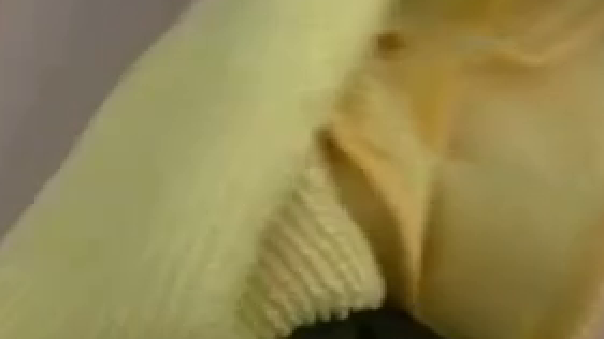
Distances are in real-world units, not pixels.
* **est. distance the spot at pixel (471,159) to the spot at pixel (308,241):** 29 mm.
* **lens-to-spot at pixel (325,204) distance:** 94 mm.
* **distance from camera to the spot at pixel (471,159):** 104 mm.
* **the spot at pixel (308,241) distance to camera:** 92 mm.
